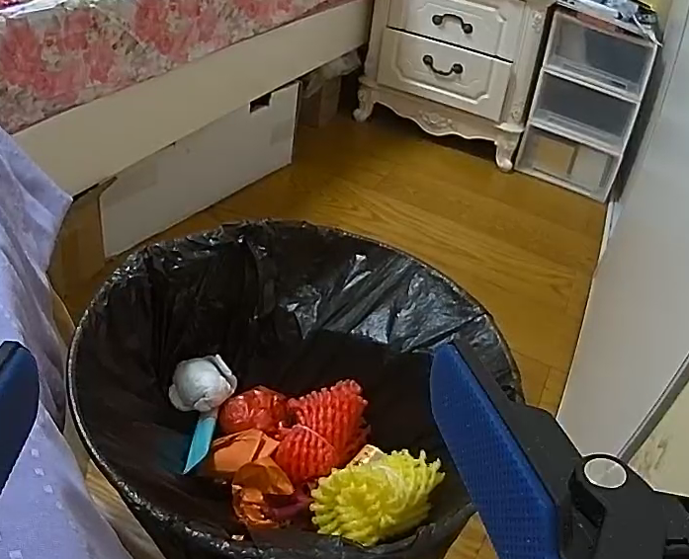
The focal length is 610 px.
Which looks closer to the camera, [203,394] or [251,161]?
[203,394]

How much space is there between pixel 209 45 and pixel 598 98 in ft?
3.73

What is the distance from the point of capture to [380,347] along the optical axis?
428 millimetres

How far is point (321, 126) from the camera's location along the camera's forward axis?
185.6cm

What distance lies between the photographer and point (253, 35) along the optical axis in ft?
4.10

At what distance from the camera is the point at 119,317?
37.6 cm

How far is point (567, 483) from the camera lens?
8.0cm

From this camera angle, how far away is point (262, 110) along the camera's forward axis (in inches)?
56.04

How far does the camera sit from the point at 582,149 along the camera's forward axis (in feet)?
5.62

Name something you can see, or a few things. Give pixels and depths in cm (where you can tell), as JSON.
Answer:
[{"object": "grey crumpled wad", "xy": [201, 381], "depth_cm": 42.5}, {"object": "black bag", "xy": [285, 278], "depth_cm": 46.0}, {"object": "white nightstand", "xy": [463, 40], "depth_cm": 164.5}, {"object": "yellow foam net", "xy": [374, 500]}]

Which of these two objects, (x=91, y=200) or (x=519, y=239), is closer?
(x=91, y=200)

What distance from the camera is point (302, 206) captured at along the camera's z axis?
1500 mm

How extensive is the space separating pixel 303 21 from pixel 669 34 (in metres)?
1.02

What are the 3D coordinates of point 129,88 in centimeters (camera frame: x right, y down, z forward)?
(-37.4, -33.3, 98.3)

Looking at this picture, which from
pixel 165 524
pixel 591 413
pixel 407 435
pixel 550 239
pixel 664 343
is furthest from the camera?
pixel 550 239

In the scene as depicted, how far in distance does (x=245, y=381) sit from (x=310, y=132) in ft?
4.76

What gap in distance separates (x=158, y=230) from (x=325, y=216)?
40.6cm

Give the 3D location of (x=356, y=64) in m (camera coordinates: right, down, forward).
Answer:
(0.048, -0.652, 1.790)
